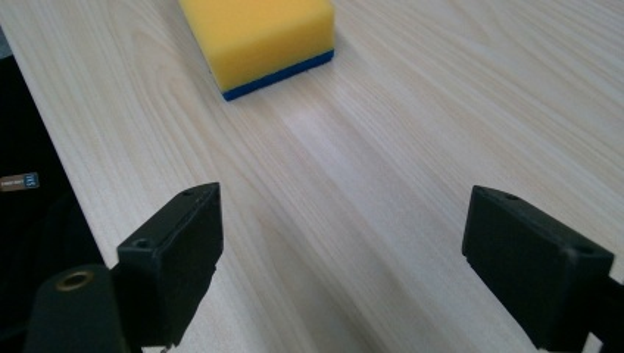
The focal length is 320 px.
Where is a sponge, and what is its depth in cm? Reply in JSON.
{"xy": [258, 40], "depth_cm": 15.6}
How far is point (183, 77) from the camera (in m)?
0.189
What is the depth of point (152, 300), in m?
0.063
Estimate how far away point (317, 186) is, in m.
0.157
